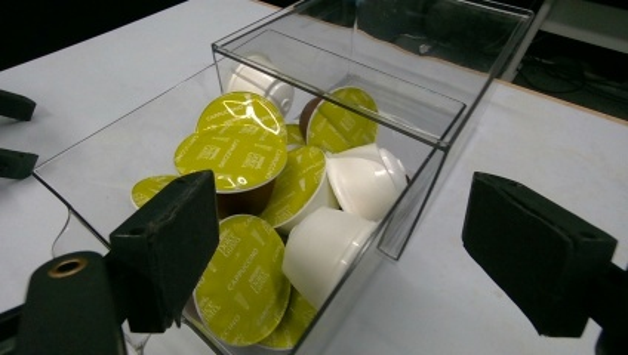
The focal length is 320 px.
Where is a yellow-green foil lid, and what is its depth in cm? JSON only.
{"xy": [240, 151], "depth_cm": 15.5}
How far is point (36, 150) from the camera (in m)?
0.290
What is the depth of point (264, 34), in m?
0.223
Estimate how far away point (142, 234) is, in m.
0.063
